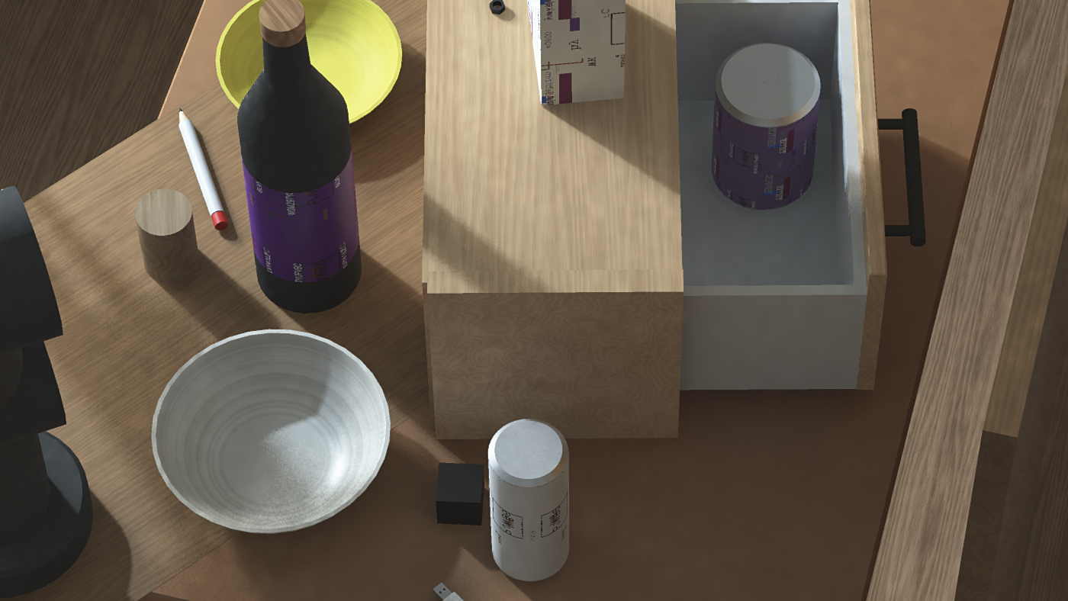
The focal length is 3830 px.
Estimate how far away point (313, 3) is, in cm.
287.6
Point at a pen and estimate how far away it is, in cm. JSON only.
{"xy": [202, 172], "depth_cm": 280.1}
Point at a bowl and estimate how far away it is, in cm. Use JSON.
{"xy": [271, 431], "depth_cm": 268.5}
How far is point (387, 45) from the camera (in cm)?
285.2
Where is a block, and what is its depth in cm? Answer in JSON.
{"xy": [460, 493], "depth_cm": 262.4}
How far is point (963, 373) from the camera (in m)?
3.49
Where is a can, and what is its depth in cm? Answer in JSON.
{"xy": [529, 499], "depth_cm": 252.5}
